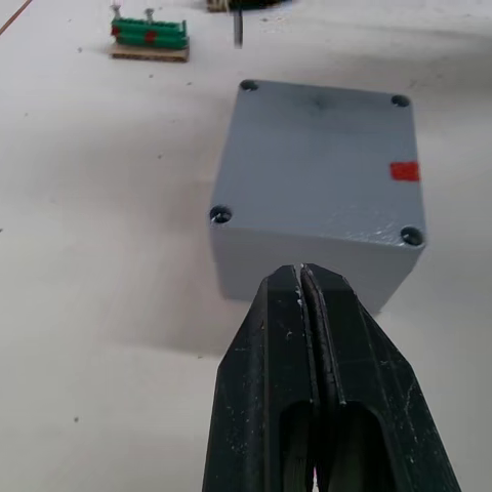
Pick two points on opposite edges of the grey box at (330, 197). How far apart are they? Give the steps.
Actual size ≈ 6.9 cm
Endpoints: (215, 186), (421, 206)
Size in the image = √((421 − 215)² + (206 − 186)²) = 207 px
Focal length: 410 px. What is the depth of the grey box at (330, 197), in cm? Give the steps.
Depth = focal length × actual size / size in the image = 410 × 6.9 / 207 = 13.7 cm
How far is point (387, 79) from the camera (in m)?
0.256
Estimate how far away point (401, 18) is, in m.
0.297
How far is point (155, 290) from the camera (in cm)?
17.1
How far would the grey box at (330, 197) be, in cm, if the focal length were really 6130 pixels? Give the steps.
Depth = focal length × actual size / size in the image = 6130 × 6.9 / 207 = 204.3 cm
